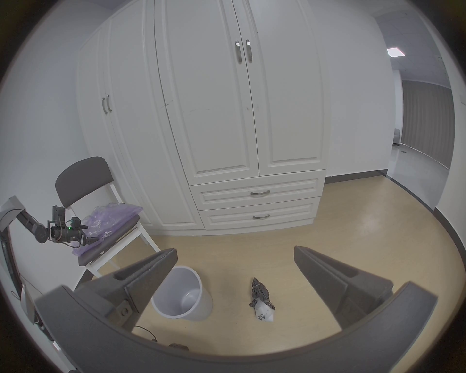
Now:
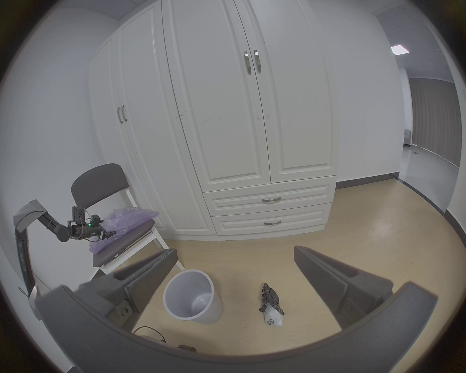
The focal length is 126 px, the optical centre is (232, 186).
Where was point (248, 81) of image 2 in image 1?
[238, 71]
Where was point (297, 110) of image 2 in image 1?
[288, 102]
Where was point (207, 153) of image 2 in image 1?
[194, 144]
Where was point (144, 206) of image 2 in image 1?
[129, 201]
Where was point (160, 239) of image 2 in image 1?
[145, 235]
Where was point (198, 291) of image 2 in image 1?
[186, 287]
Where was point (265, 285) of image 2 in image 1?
[254, 279]
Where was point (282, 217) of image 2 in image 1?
[271, 211]
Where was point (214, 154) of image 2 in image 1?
[201, 145]
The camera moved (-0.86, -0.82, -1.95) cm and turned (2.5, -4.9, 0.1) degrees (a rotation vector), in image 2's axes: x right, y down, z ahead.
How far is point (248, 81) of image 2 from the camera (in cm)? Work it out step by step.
In image 1: (238, 71)
Lens distortion: too large to triangulate
Estimated depth ≈ 45.6 cm
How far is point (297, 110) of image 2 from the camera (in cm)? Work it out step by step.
In image 1: (288, 102)
Lens distortion: too large to triangulate
Estimated depth ≈ 48.5 cm
